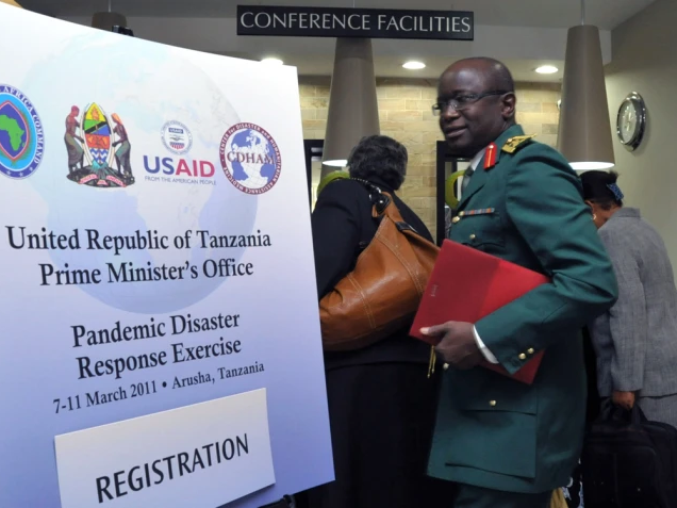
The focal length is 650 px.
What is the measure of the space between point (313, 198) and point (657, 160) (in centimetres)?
258

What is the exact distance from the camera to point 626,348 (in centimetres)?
211

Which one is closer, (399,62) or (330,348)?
(330,348)

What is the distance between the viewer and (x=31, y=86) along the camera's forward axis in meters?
0.96

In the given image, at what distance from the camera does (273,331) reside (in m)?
1.24

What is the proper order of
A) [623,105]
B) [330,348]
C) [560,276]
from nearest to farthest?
1. [560,276]
2. [330,348]
3. [623,105]

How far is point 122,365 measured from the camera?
40.9 inches

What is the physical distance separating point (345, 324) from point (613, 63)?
13.5 feet

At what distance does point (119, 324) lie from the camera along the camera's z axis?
1.04 m

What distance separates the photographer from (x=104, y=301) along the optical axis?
102 cm

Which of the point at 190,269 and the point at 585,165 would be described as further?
the point at 585,165

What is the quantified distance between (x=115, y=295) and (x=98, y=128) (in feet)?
0.85

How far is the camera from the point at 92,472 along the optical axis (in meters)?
0.98

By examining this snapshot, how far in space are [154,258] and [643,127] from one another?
13.4 ft

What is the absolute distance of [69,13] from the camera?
182 inches

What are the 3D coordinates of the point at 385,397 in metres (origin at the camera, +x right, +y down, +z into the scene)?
(0.12, 0.37, 1.69)

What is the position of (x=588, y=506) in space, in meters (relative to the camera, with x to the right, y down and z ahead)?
(0.81, 0.82, 2.07)

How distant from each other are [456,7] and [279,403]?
377 cm

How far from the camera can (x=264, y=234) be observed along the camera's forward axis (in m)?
1.24

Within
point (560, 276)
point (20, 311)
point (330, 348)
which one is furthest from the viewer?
point (330, 348)

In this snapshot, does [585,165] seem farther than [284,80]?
Yes

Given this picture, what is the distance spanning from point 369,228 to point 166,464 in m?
0.83

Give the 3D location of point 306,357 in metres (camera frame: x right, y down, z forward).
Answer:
(-0.06, 0.20, 1.29)
